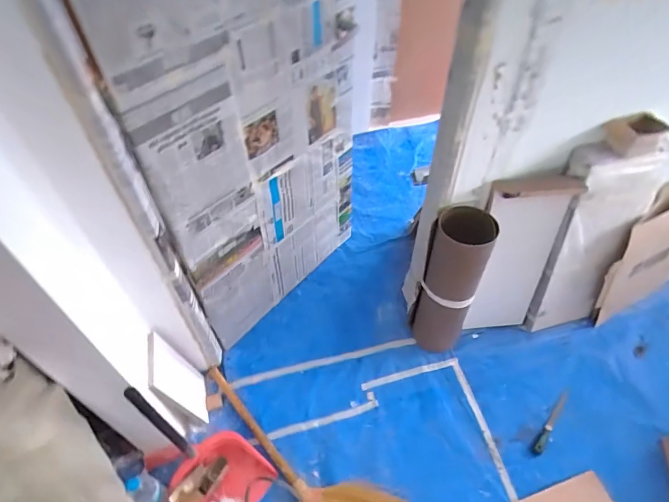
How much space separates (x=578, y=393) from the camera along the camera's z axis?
148.4cm

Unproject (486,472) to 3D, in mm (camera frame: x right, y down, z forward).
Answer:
(498, 728, 1348)

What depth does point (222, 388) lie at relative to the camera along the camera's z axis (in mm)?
1497

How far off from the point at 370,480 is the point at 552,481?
0.58 meters

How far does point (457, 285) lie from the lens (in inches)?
52.27

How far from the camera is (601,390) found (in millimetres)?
1491

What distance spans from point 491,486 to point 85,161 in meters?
1.46

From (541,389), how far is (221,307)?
1.20m

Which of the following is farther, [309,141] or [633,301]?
[633,301]

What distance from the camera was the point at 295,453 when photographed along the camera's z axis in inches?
54.43

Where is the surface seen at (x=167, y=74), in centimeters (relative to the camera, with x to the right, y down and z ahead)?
(-33.3, -35.3, 83.3)

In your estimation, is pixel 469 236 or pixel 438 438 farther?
pixel 438 438

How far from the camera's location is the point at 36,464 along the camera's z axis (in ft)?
2.96

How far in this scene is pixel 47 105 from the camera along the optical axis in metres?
0.72

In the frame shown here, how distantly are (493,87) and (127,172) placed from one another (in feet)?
2.91

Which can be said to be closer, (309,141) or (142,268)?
(142,268)

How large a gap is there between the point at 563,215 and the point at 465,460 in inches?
33.99

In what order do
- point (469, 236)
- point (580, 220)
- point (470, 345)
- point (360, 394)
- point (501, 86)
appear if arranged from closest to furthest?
point (501, 86)
point (469, 236)
point (580, 220)
point (360, 394)
point (470, 345)

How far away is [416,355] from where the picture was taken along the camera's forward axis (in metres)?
1.61

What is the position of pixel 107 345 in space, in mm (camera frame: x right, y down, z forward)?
(-576, 241, 1052)

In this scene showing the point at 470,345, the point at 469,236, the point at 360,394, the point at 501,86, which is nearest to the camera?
the point at 501,86

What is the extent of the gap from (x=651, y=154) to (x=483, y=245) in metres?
0.60

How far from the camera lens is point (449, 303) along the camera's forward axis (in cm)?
139.0
